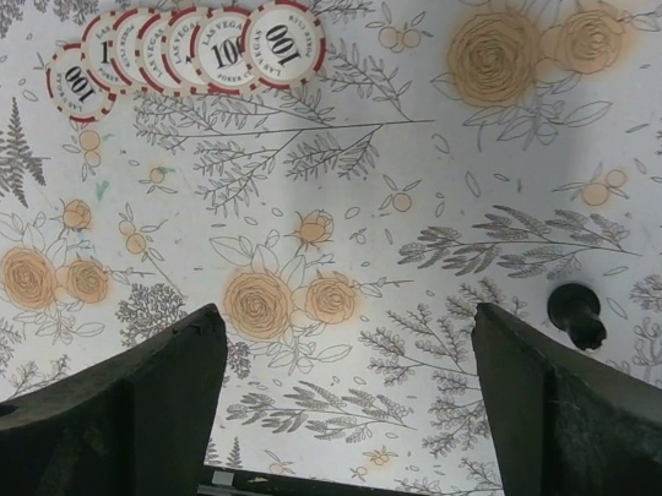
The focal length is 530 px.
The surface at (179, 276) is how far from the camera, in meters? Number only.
0.301
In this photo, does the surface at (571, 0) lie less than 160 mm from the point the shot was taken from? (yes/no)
No.
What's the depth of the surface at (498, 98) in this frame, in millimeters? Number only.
240
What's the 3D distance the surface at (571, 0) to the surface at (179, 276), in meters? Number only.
0.238
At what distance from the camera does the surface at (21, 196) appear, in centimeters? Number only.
31.2
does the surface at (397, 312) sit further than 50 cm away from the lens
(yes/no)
No.
